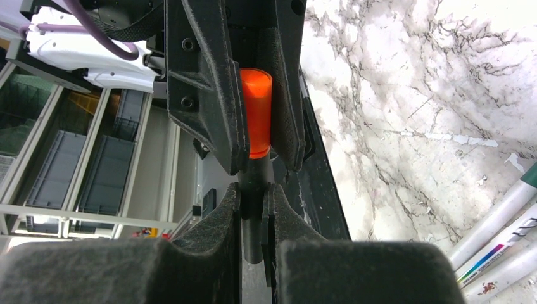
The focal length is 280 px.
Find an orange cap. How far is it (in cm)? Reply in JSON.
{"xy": [256, 78], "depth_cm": 10.7}
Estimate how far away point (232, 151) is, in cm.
9.7
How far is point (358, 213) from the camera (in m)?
0.322
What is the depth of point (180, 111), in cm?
14.8
